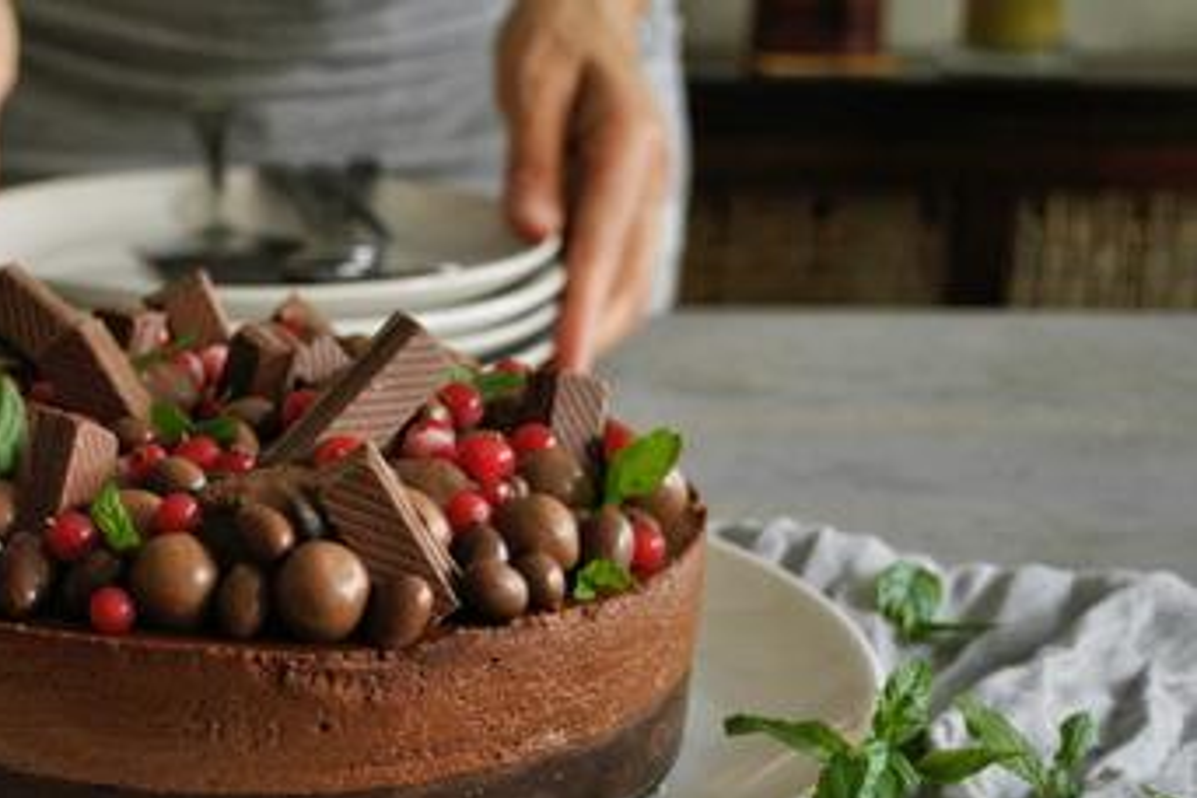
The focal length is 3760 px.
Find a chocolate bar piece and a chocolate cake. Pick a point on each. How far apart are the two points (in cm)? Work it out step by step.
Chocolate bar piece: at (369, 393), depth: about 86.6 cm
Chocolate cake: at (239, 596), depth: about 80.5 cm
Offset across the image: about 5.4 cm
Depth offset = 86.6 - 80.5 = 6.1 cm
Total distance = sqrt(offset across the image^2 + depth offset^2) = sqrt(5.4^2 + 6.1^2) = 8.1 cm
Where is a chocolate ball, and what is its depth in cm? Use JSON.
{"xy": [323, 593], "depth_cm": 79.9}
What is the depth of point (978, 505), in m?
1.153
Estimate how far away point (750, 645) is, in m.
0.966
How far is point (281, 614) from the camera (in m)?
0.809
